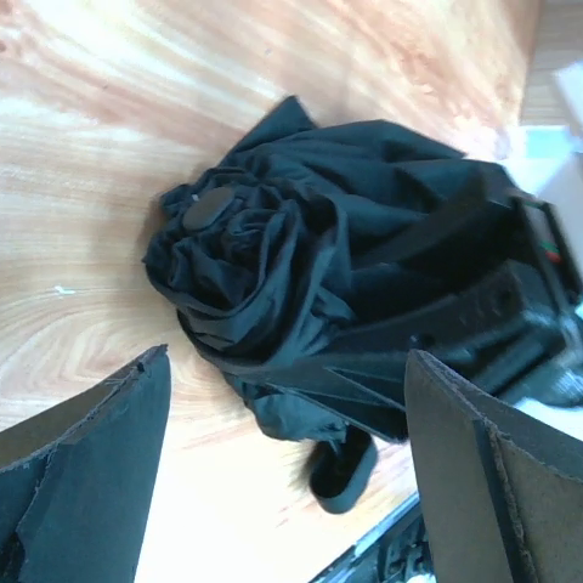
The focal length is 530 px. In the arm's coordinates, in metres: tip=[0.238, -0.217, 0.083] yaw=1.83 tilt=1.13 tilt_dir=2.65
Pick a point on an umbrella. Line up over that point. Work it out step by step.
Umbrella: pixel (290, 255)
Where the gripper would land: (114, 321)
Offset right in the image: about 0.038 m
Offset up in the image: about 0.025 m
Image right, in the arm's axes = (cos(yaw), sin(yaw)) = (cos(1.83), sin(1.83)) = (-0.256, 0.967)
Image up, in the arm's axes = (-sin(yaw), cos(yaw)) = (-0.967, -0.256)
Move = offset right * image right + offset up * image up = 0.038 * (-0.256, 0.967) + 0.025 * (-0.967, -0.256) = (-0.034, 0.030) m
Goal = tip + move = (0.238, -0.217) + (-0.034, 0.030) = (0.204, -0.187) m
Length of the move = sqrt((-0.034)^2 + 0.030^2) = 0.045 m
Lined up to begin with (within 0.02 m)? 0.045 >= 0.02, so no
